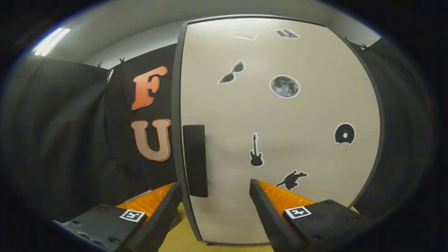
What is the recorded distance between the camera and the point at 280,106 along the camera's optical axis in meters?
0.257

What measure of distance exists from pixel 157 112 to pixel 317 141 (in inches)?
33.66

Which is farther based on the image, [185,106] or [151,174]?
[151,174]

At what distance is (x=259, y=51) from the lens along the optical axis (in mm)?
270

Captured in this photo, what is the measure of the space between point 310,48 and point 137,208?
1.345 feet

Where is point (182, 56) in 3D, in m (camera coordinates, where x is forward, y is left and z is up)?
(0.307, 0.094, 0.192)

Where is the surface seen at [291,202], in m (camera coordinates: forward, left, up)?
(0.098, -0.057, -0.070)

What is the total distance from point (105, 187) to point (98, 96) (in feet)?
2.715

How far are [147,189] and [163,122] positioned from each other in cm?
52.3

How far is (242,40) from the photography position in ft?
0.916

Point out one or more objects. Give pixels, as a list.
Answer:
- ceiling light (51, 41)
- black upright handle (195, 159)
- pale cabinet door (284, 146)

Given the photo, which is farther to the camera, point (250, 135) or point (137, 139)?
point (137, 139)

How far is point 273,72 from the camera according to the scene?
0.261 metres

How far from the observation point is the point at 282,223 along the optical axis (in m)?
0.071

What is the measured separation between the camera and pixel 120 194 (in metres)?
0.782

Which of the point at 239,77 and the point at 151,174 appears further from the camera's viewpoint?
the point at 151,174

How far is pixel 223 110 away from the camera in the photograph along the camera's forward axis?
280 mm

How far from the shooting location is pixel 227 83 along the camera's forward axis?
280 millimetres
